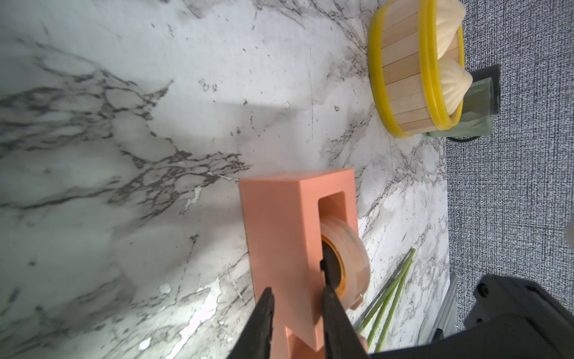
<question>Find the depth of point column 508, row 46.
(a) 0.203 meters
(b) 0.445 meters</question>
<answer>(b) 0.445 meters</answer>
<question>Find the depth of point column 105, row 258.
(a) 0.043 meters
(b) 0.023 meters
(c) 0.012 meters
(d) 0.082 meters</question>
<answer>(d) 0.082 meters</answer>
<question>Find the depth of point column 390, row 254.
(a) 0.282 meters
(b) 0.140 meters
(c) 0.199 meters
(d) 0.099 meters</question>
<answer>(a) 0.282 meters</answer>
<question>Find the depth of point column 66, row 134.
(a) 0.074 meters
(b) 0.133 meters</question>
<answer>(a) 0.074 meters</answer>
<question>Find the depth of point column 220, row 322.
(a) 0.056 meters
(b) 0.081 meters
(c) 0.039 meters
(d) 0.117 meters</question>
<answer>(d) 0.117 meters</answer>
<question>Find the depth of point column 204, row 56.
(a) 0.213 meters
(b) 0.107 meters
(c) 0.053 meters</question>
<answer>(b) 0.107 meters</answer>
<question>I need the actual distance from point column 508, row 46 to point column 220, row 322, not the on-screen one.
(a) 1.499 meters
(b) 0.713 meters</question>
<answer>(b) 0.713 meters</answer>
